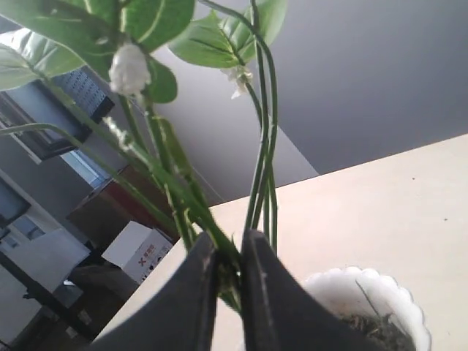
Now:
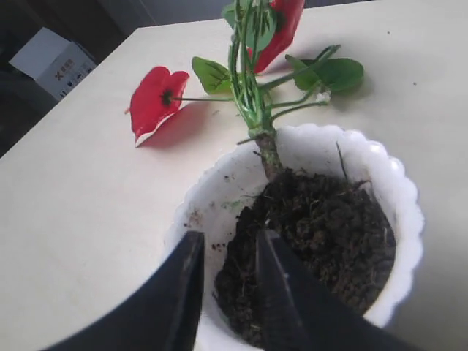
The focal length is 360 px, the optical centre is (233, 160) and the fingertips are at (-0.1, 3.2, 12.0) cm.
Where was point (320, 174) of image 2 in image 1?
[356, 314]
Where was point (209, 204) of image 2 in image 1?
out of view
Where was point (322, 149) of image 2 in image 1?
[349, 290]
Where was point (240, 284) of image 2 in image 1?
out of view
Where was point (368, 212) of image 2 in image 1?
[400, 345]
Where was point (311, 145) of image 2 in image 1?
[339, 287]
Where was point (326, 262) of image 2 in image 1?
out of view
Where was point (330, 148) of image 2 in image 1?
[355, 288]
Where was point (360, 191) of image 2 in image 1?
[390, 324]
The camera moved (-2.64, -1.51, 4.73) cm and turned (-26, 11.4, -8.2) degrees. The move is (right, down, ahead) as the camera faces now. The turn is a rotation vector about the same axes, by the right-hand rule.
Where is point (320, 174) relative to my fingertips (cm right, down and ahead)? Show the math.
Match in image 1: (356, 314)
Lens distortion: small
Without the rotation = (356, 314) rotated by (26, -11.4, 8.2) degrees = (263, 149)
Disparity in x = 263 − 320 = -57 px
Pixels from centre = 263 − 233 = 30 px
Depth = (focal length × move right − pixels from centre × move ahead) / disparity = (360 × (-2.64) − 30 × 4.73) / (-57) = (-950.4 − 141.9) / (-57) = -1092.3 / (-57) = 19.2 cm
Right of the camera = (x − centre x) × depth / focal length = (320 − 233) × 19.2 / 360 = 4.6 cm
Down from the camera = (y − centre y) × depth / focal length = (174 − 160) × 19.2 / 360 = 0.7 cm
Offset = (right, down, depth) − fingertips = (4.6, 0.7, 19.2) − (-0.1, 3.2, 12.0) = (4.7, -2.5, 7.2) cm
Would the fingertips close on that exact spot? no
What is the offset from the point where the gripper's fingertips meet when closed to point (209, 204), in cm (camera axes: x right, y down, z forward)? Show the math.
Match in image 1: out of view, so can't triangulate
Depth by eye ≈ 21.3 cm
Right of the camera = (x − centre x) × depth / focal length = (209 − 233) × 21.3 / 360 = -1.4 cm
Down from the camera = (y − centre y) × depth / focal length = (204 − 160) × 21.3 / 360 = 2.6 cm
Offset = (right, down, depth) − fingertips = (-1.4, 2.6, 21.3) − (-0.1, 3.2, 12.0) = (-1.3, -0.6, 9.3) cm
Would the fingertips close on that exact spot? no
